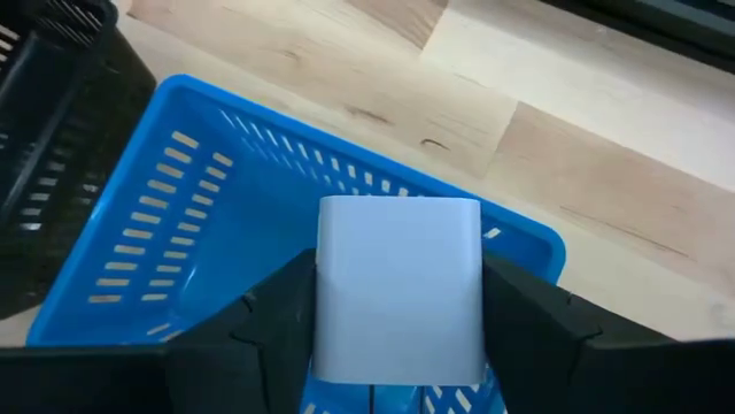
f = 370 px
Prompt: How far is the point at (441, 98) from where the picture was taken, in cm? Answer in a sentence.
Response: Along the camera's viewing axis, the point at (441, 98) is 18.6 cm out.

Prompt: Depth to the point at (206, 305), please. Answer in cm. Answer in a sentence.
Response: Looking through the camera, the point at (206, 305) is about 18.1 cm away.

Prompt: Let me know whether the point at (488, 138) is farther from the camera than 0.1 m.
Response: yes

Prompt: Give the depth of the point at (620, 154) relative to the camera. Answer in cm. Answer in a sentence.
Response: The depth of the point at (620, 154) is 17.3 cm.

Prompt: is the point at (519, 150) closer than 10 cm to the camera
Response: no

